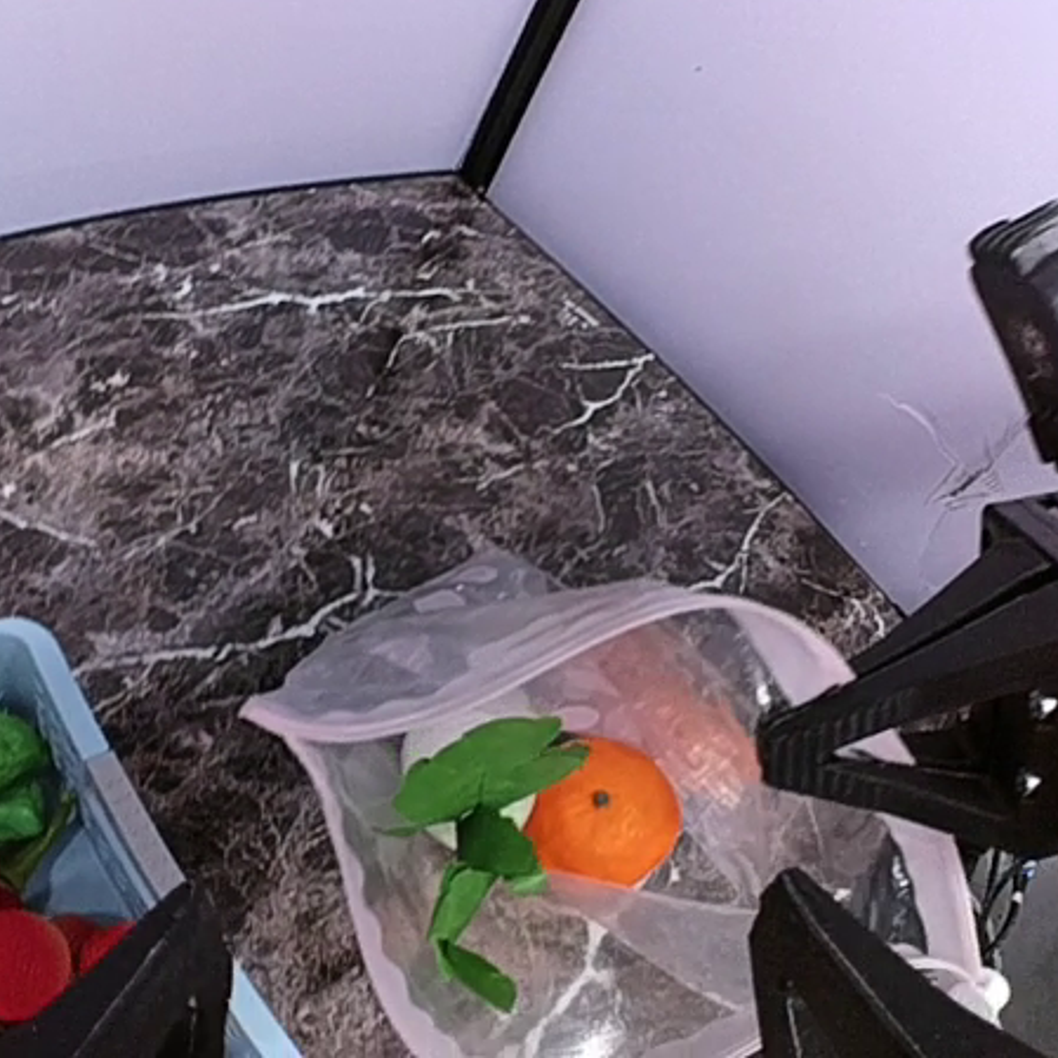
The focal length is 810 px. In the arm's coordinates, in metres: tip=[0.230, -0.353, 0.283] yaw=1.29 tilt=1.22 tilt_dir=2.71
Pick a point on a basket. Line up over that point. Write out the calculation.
Basket: pixel (88, 887)
Going straight down, the gripper lands at: (270, 1031)
Gap right in the picture ≈ -0.073 m
Gap up in the picture ≈ 0.055 m
Picture right, in the arm's axes = (cos(yaw), sin(yaw)) = (cos(1.29), sin(1.29)) = (0.277, 0.961)
Picture up, in the arm's axes = (-sin(yaw), cos(yaw)) = (-0.961, 0.277)
Move = gap right * picture right + gap up * picture up = -0.073 * (0.277, 0.961) + 0.055 * (-0.961, 0.277) = (-0.073, -0.055) m
Goal = tip + move = (0.230, -0.353) + (-0.073, -0.055) = (0.157, -0.408) m
Distance to move = sqrt((-0.073)^2 + (-0.055)^2) = 0.091 m
Lined up already (within 0.02 m)? 0.091 >= 0.02, so no
